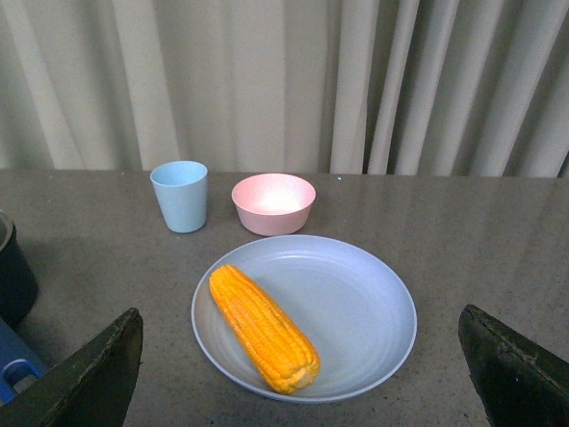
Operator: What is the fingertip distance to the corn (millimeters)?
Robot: 234
